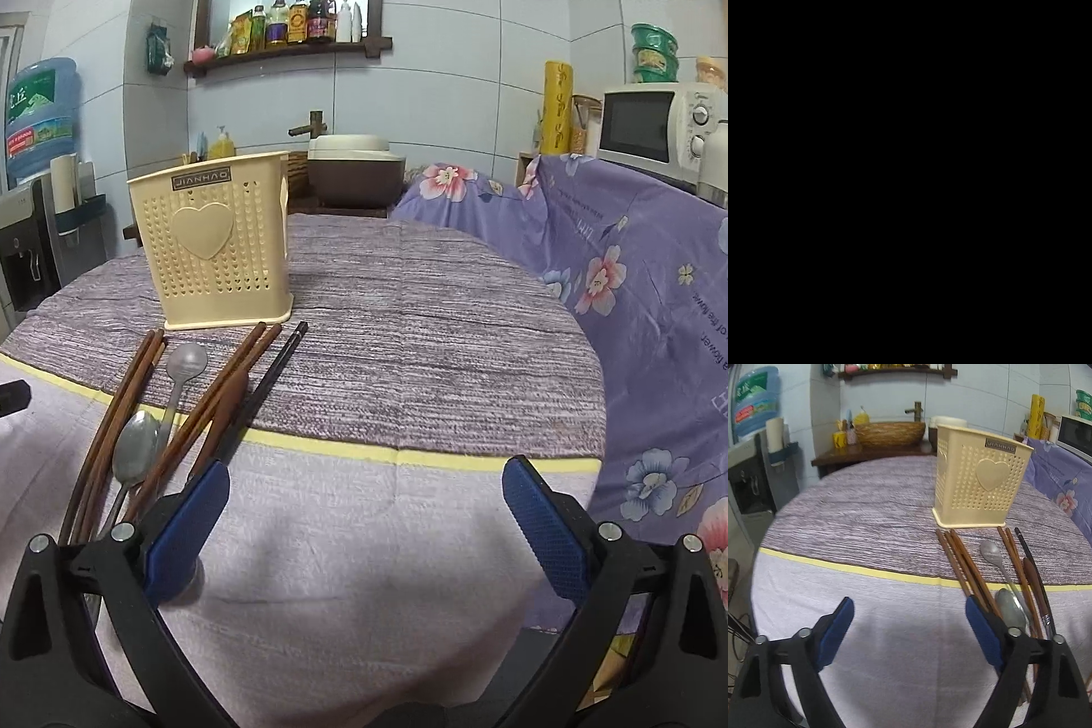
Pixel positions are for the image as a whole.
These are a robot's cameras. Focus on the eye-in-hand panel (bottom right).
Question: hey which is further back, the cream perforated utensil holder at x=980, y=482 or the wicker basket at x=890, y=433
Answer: wicker basket

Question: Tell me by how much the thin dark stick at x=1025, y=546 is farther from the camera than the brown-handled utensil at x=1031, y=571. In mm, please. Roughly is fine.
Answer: 44

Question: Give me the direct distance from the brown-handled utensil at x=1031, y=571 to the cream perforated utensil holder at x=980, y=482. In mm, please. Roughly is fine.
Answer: 144

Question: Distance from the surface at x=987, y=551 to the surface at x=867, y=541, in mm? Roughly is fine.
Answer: 167

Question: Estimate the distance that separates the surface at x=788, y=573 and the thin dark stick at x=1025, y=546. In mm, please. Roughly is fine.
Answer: 360

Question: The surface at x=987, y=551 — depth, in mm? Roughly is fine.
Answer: 216

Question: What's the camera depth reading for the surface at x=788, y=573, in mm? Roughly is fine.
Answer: 189

